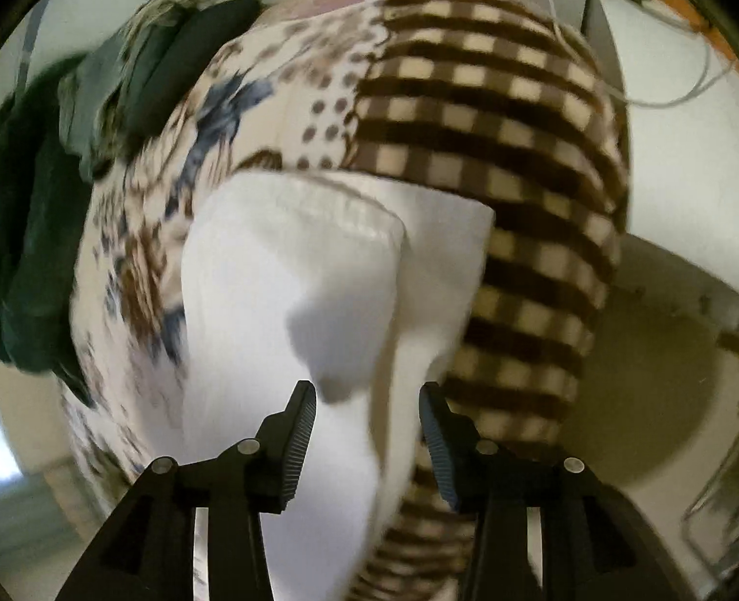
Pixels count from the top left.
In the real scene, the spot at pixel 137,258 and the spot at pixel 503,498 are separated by 407 mm, point to point.
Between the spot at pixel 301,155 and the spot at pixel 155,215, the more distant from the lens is the spot at pixel 155,215.
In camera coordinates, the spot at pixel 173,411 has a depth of 280 mm.
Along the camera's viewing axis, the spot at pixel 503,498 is 54 mm out.
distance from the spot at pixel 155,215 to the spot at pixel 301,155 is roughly 208 mm
